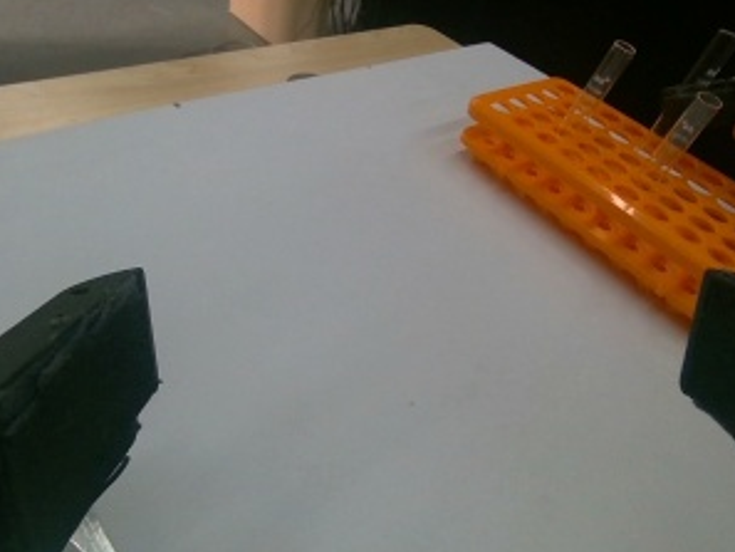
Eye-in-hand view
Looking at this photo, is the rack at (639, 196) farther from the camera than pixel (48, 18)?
no

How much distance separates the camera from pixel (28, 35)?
The depth is 170.8 cm.

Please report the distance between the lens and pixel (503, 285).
It's 33.2 cm away.

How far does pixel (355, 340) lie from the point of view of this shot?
I'd estimate 27.7 cm.

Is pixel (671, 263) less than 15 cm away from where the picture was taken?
no

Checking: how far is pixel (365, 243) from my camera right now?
Approximately 33.1 cm.

